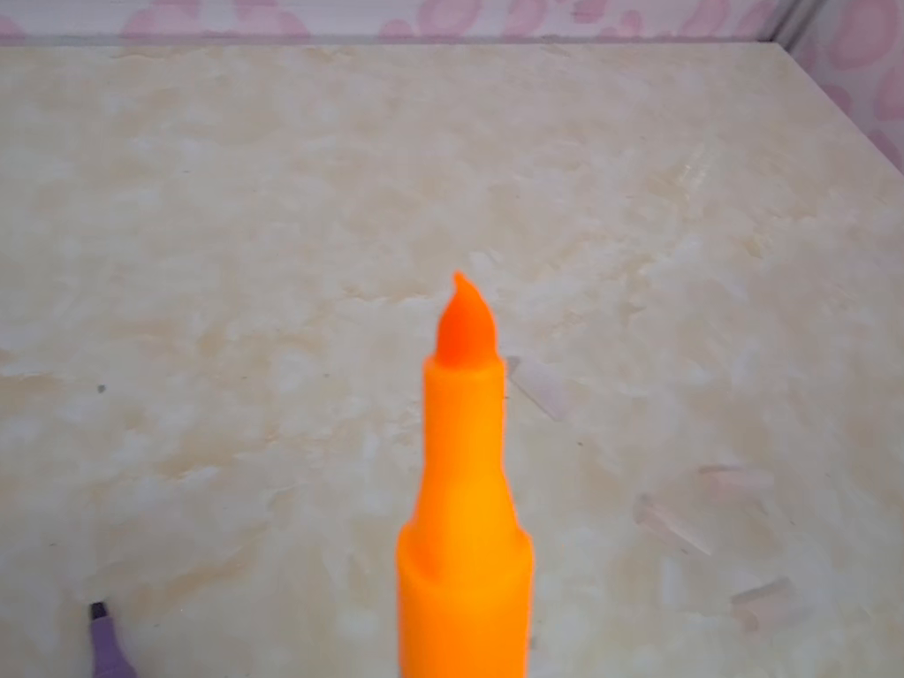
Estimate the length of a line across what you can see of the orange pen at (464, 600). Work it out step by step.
Real span ≈ 1.4 cm
Edges: (398, 600), (529, 600)
Span in the image = 529 - 398 = 131 px
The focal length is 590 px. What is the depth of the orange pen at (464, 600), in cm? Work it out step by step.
Distance from the camera = focal length · real span / span in the image = 590 · 1.4 / 131 = 6.3 cm
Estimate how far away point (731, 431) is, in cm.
35.4
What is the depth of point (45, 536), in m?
0.242
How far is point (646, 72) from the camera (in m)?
0.545
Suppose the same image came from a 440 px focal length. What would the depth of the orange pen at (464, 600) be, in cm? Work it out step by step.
Distance from the camera = focal length · real span / span in the image = 440 · 1.4 / 131 = 4.7 cm
